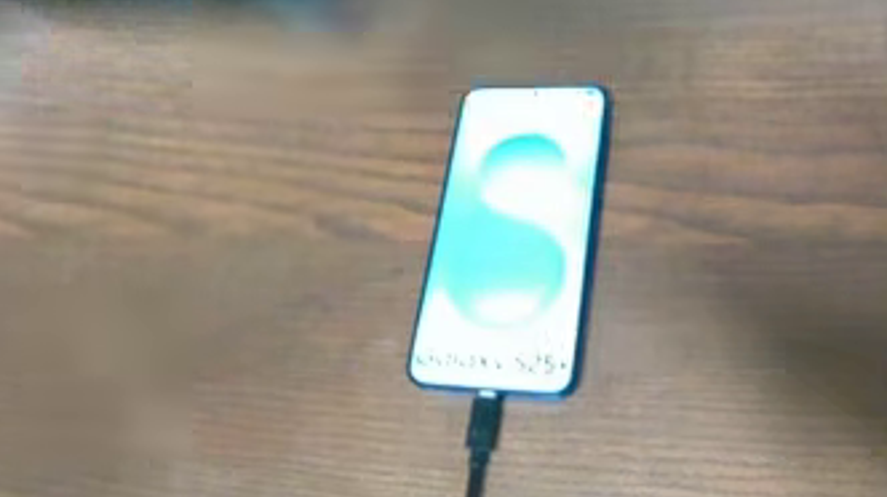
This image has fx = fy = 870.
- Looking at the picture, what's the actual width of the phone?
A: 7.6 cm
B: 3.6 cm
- A
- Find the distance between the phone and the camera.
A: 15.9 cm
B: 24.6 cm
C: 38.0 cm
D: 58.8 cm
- C
